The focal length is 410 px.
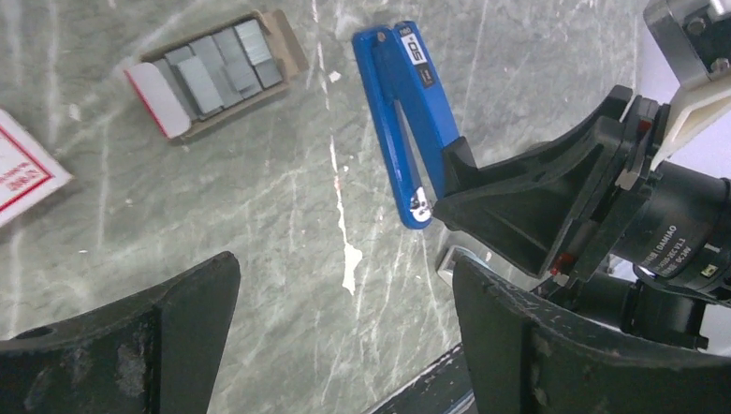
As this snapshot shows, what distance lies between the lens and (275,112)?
0.24m

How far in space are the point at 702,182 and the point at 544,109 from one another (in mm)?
262

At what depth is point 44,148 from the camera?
0.558 ft

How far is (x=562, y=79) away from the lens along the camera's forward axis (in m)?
0.46

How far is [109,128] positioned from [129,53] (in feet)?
0.12

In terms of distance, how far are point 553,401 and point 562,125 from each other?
1.550 feet

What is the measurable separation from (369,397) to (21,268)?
0.25m

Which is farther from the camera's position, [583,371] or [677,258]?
[677,258]

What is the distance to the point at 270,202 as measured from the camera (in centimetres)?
24.3

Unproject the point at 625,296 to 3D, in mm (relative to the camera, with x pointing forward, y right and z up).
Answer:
(491, 317, -109)

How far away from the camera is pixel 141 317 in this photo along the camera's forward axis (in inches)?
3.25

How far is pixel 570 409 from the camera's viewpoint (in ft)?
0.21

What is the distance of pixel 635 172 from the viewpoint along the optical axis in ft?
0.58

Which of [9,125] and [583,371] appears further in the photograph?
[9,125]

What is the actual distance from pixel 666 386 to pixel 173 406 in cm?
9.7

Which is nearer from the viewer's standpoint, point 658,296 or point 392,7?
point 392,7

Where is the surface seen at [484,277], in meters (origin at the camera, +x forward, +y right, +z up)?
(0.112, 0.033, -0.020)

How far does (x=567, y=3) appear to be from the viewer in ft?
1.47

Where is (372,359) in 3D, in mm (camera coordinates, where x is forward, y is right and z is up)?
(318, 6, -120)

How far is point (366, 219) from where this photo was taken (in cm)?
29.5

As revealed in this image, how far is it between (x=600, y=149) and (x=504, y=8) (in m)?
0.24

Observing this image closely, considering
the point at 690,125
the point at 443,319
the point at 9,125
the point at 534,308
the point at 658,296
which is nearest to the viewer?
the point at 534,308

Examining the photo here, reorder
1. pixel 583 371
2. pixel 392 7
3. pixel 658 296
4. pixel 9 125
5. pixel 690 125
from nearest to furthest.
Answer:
pixel 583 371
pixel 9 125
pixel 690 125
pixel 392 7
pixel 658 296
